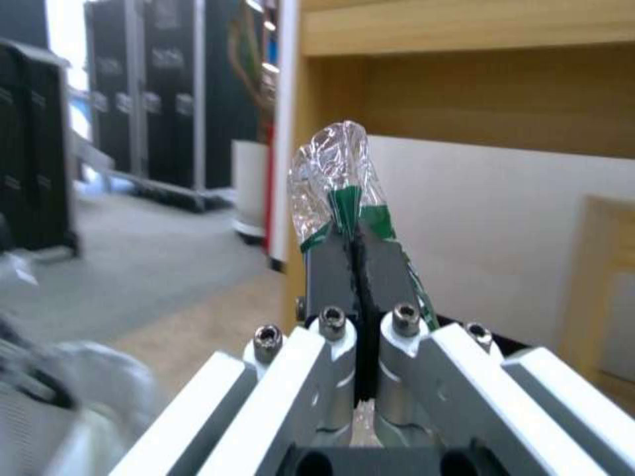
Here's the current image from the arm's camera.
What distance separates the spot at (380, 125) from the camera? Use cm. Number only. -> 106.0
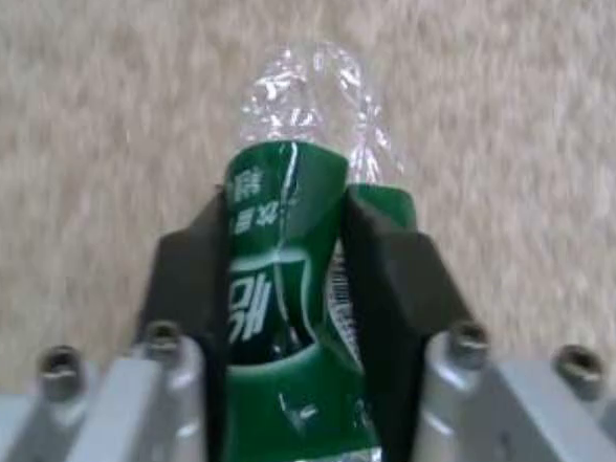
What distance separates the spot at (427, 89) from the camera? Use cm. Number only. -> 21.9
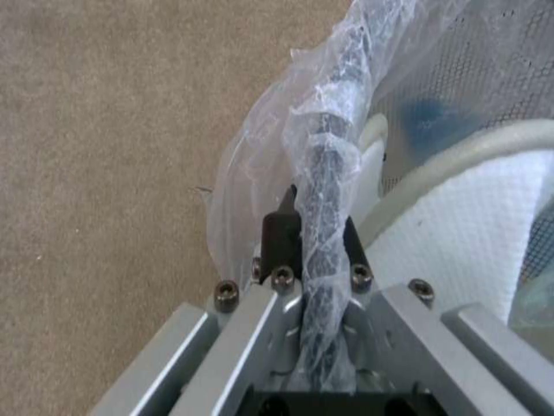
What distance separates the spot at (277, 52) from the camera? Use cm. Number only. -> 52.3
